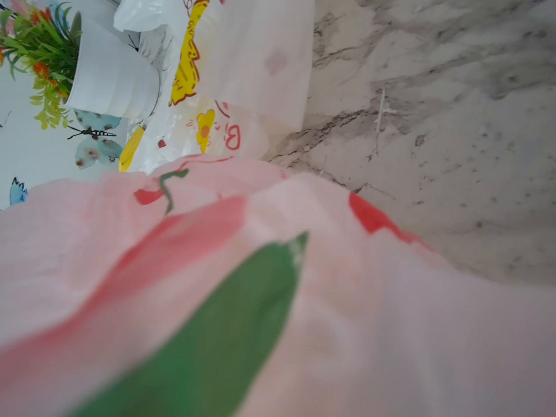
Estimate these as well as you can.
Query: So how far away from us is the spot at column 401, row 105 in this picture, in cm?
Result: 16.5 centimetres.
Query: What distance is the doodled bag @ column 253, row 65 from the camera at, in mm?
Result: 159 millimetres.
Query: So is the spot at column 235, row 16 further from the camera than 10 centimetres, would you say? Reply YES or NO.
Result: YES.
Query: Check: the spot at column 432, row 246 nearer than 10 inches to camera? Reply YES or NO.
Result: YES.
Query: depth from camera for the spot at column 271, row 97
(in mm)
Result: 171 millimetres.
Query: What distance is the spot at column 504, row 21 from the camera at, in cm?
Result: 13.6 centimetres.
